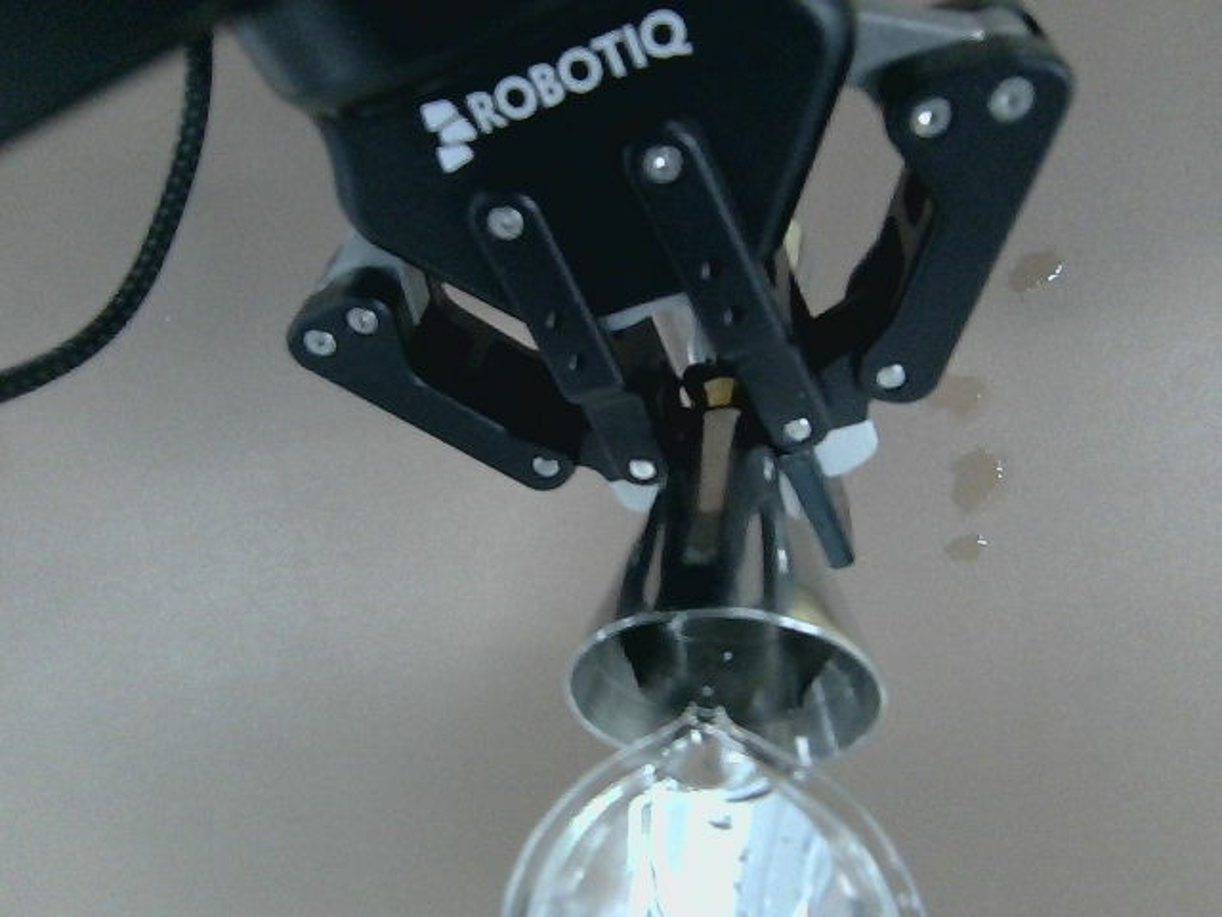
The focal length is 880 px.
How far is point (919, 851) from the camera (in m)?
0.38
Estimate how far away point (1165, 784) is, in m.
0.35
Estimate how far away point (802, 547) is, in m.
0.14
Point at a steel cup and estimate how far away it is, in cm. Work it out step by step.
Position in the image: (726, 669)
Opposite edges: (630, 556), (876, 671)
Span in the image = √((876 − 630)² + (671 − 556)²) = 272 px
Physical span ≈ 4.0 cm
Distance = focal length × physical span / span in the image = 880 × 4.0 / 272 = 12.9 cm
